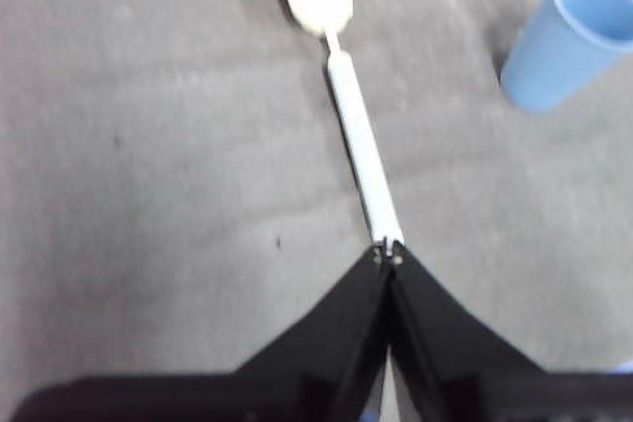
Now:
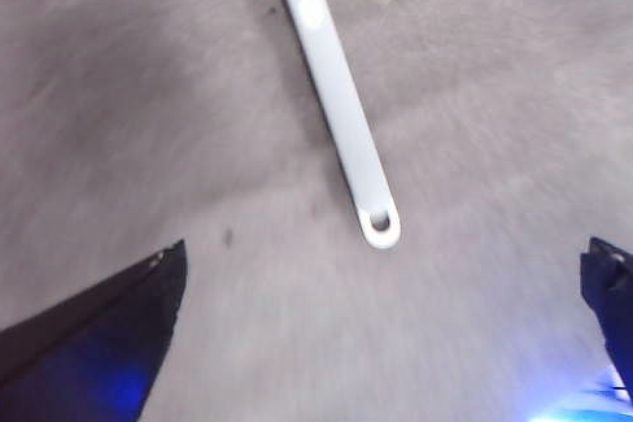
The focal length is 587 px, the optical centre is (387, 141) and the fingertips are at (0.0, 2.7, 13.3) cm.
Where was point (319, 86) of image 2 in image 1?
[352, 151]
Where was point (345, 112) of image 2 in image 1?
[369, 169]
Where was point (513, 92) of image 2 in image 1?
[494, 176]
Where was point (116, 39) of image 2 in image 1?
[217, 108]
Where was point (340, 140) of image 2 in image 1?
[364, 187]
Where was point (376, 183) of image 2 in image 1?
[388, 218]
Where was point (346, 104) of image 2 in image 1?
[371, 164]
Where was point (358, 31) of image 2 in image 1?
[382, 123]
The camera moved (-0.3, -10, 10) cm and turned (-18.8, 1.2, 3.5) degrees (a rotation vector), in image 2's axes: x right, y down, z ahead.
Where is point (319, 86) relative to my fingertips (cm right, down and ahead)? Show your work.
Same point in image 1: (352, 151)
Lens distortion: small
Without the rotation = (352, 151) rotated by (18.8, -1.2, -3.5) degrees = (332, -45)
Shift in y = -45 - 86 = -131 px
Pixels from centre = -45 - 141 = -186 px
Depth = (focal length · move down - pixels from centre · move ahead) / shift = (587 · (-10) - (-186) · 10) / (-131) = (-5870 - (-1860)) / (-131) = -4010 / (-131) = 30.6 cm
Right of the camera = (x - centre x) · depth / focal length = (319 - 387) · 30.6 / 587 = -3.5 cm
Down from the camera = (y - centre y) · depth / focal length = (86 - 141) · 30.6 / 587 = -2.9 cm
Offset = (right, down, depth) - fingertips = (-3.5, -2.9, 30.6) - (0.0, 2.7, 13.3) = (-3.5, -5.6, 17.3) cm
Between the fingers? no
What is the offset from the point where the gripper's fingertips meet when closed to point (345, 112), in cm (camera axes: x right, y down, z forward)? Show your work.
Same point in image 1: (369, 169)
Lens distortion: small
Without the rotation = (369, 169) rotated by (18.8, -1.2, -3.5) degrees = (351, -27)
Shift in y = -27 - 112 = -139 px
Pixels from centre = -27 - 141 = -168 px
Depth = (focal length · move down - pixels from centre · move ahead) / shift = (587 · (-10) - (-168) · 10) / (-139) = (-5870 - (-1680)) / (-139) = -4190 / (-139) = 30.1 cm
Right of the camera = (x - centre x) · depth / focal length = (345 - 387) · 30.1 / 587 = -2.2 cm
Down from the camera = (y - centre y) · depth / focal length = (112 - 141) · 30.1 / 587 = -1.5 cm
Offset = (right, down, depth) - fingertips = (-2.2, -1.5, 30.1) - (0.0, 2.7, 13.3) = (-2.2, -4.2, 16.8) cm
Between the fingers? no
